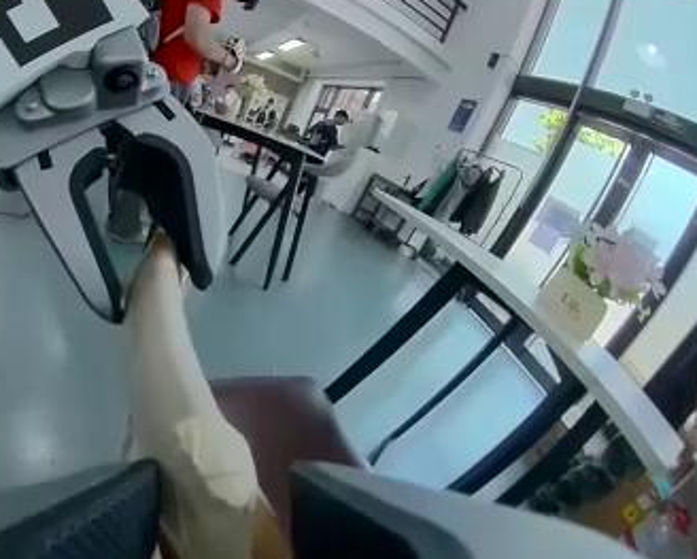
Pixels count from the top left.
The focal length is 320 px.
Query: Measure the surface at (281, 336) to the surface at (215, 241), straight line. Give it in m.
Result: 1.28
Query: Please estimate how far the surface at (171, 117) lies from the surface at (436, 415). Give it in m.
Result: 1.70
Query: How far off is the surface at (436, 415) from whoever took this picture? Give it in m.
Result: 1.57
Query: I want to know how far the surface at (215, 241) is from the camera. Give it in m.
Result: 0.17
